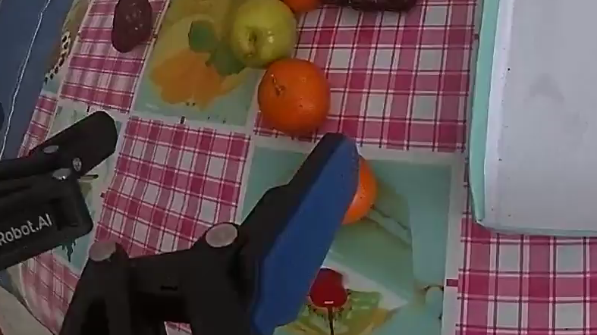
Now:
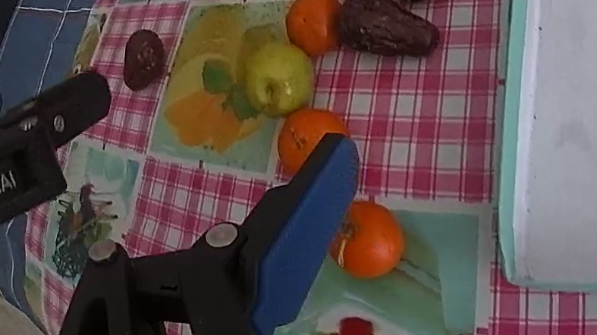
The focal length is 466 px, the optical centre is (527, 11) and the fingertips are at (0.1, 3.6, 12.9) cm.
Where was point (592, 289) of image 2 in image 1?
[563, 235]
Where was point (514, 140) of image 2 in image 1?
[487, 95]
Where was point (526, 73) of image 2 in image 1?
[501, 31]
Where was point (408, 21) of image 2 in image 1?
out of view
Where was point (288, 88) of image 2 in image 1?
[270, 37]
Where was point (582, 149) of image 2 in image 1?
[555, 102]
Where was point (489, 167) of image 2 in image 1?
[463, 117]
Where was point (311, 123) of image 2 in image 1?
[291, 72]
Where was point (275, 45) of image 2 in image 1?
out of view
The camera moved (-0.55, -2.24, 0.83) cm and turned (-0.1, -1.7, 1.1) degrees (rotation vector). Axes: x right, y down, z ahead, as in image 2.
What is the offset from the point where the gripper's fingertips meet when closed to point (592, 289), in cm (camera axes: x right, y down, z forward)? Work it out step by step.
Same point in image 1: (563, 235)
Lens distortion: too large to triangulate
Depth by eye ≈ 16.4 cm
Right of the camera ≈ 2.7 cm
Down from the camera ≈ 11.3 cm
From the fingertips = (right, down, depth) − fingertips = (2.7, 11.3, 16.4) − (0.1, 3.6, 12.9) = (2.6, 7.7, 3.5) cm
Between the fingers? no
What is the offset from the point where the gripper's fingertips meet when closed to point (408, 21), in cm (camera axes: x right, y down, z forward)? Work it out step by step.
Same point in image 1: out of view, so can't triangulate
Depth by eye ≈ 23.5 cm
Right of the camera = (x − centre x) × depth / focal length = (408 − 527) × 23.5 / 466 = -6.0 cm
Down from the camera = (y − centre y) × depth / focal length = (21 − 11) × 23.5 / 466 = 0.5 cm
From the fingertips = (right, down, depth) − fingertips = (-6.0, 0.5, 23.5) − (0.1, 3.6, 12.9) = (-6.1, -3.1, 10.6) cm
Between the fingers? no
